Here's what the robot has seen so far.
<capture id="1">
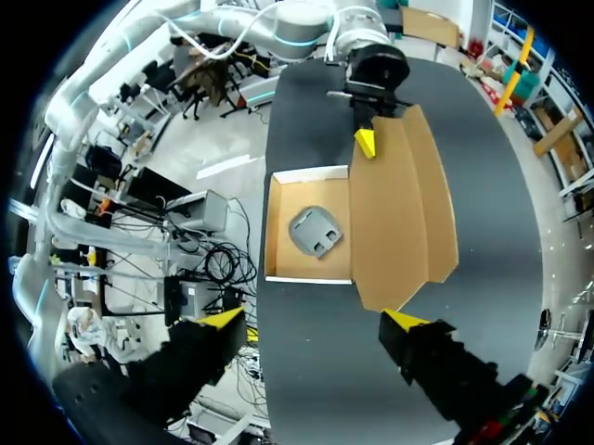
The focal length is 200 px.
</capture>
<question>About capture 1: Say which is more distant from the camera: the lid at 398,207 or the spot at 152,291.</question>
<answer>spot at 152,291</answer>
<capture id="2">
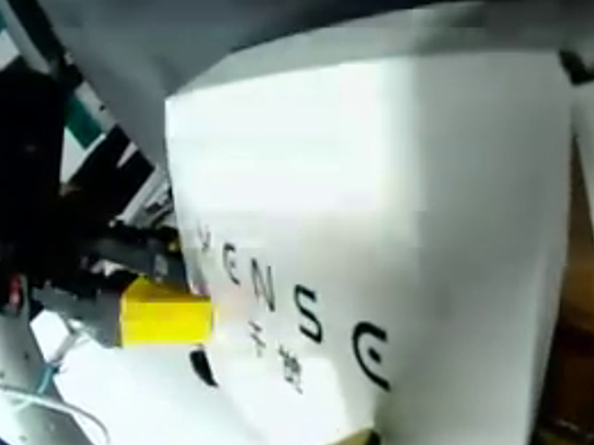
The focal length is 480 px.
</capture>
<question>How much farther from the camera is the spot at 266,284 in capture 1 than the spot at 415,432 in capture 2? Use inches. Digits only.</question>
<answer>10.1</answer>
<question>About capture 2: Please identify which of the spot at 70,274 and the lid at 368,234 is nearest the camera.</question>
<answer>lid at 368,234</answer>
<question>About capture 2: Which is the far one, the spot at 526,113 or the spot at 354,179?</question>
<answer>spot at 354,179</answer>
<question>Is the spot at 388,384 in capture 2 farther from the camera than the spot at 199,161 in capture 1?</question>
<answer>Nope.</answer>
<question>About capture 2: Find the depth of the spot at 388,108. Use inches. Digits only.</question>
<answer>3.3</answer>
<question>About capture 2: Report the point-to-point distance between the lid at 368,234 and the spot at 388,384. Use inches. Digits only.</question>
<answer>1.5</answer>
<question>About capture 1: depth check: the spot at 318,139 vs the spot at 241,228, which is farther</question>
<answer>spot at 241,228</answer>
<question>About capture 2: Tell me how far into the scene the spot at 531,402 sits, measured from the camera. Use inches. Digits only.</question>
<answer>2.9</answer>
